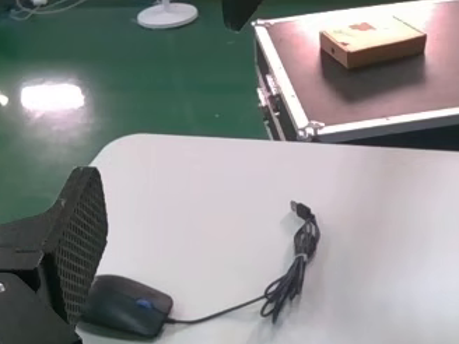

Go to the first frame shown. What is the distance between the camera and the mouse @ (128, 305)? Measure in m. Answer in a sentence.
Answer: The camera is separated from the mouse @ (128, 305) by 0.60 metres.
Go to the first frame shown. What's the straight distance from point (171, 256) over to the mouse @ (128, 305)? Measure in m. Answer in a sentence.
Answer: Between point (171, 256) and the mouse @ (128, 305), the distance is 0.09 metres.
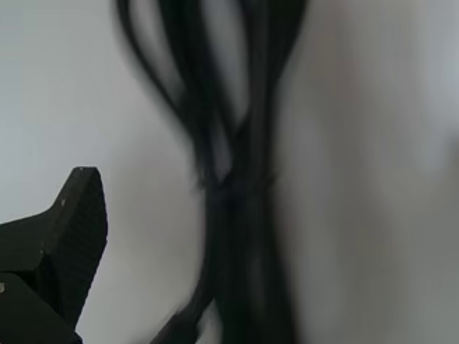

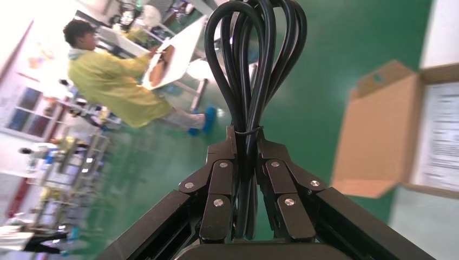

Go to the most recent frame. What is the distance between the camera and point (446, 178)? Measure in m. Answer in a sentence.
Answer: The depth of point (446, 178) is 0.42 metres.
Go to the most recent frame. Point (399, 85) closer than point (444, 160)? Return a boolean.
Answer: false
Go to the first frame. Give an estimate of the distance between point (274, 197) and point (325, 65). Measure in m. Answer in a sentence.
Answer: distance from point (274, 197) to point (325, 65) is roughly 0.93 metres
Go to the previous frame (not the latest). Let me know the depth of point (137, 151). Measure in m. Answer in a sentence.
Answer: The estimated depth of point (137, 151) from the camera is 0.21 metres.
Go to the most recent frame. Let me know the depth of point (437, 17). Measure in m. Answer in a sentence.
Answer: Point (437, 17) is at a depth of 0.50 metres.
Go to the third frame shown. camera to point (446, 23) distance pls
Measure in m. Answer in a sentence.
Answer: The scene depth at point (446, 23) is 0.48 metres.
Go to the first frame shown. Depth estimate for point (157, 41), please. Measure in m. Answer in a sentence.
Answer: The distance between the camera and point (157, 41) comes out to 3.32 metres.
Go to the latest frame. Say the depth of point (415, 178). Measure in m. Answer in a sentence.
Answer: Looking through the camera, point (415, 178) is about 0.46 metres away.
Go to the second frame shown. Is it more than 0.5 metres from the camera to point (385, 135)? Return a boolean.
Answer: false
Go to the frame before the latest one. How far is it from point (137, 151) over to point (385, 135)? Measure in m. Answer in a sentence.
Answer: Point (137, 151) and point (385, 135) sit about 0.08 metres from each other.
